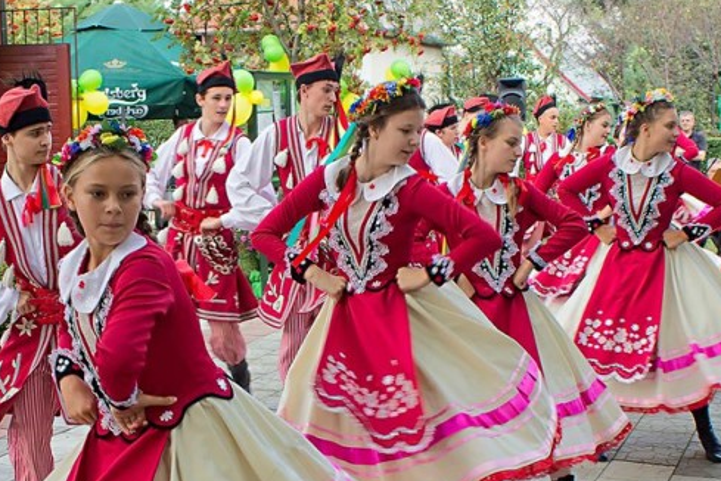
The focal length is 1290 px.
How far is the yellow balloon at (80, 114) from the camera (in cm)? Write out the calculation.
Edge pixels: (80, 99), (80, 130)
True span ~ 27.3 cm
Span in the image = 130 - 99 = 31 px
Distance = focal length * true span / span in the image = 1290 * 27.3 / 31 = 1136.0 cm
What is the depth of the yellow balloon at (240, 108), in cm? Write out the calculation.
Edge pixels: (245, 96), (235, 126)
True span ~ 26.6 cm
Span in the image = sqrt((245 - 235)**2 + (126 - 96)**2) = 32 px
Distance = focal length * true span / span in the image = 1290 * 26.6 / 32 = 1072.3 cm
